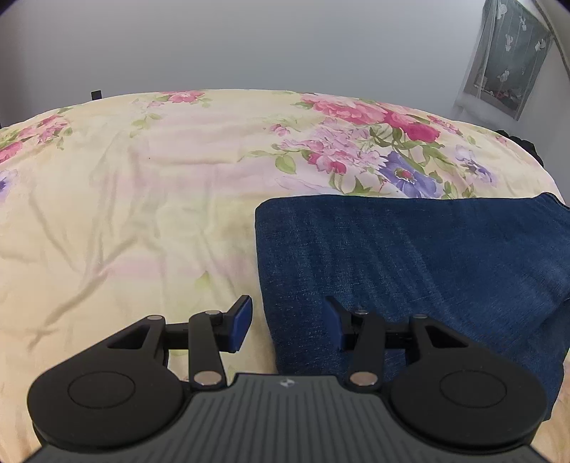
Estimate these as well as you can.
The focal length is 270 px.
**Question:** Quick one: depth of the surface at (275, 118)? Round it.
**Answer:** Roughly 16 inches

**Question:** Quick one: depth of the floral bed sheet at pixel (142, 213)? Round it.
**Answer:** Roughly 10 inches

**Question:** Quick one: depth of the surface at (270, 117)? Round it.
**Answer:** Roughly 16 inches

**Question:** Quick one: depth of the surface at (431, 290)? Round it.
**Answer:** Roughly 8 inches

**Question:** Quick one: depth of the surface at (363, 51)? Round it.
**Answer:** Roughly 51 inches

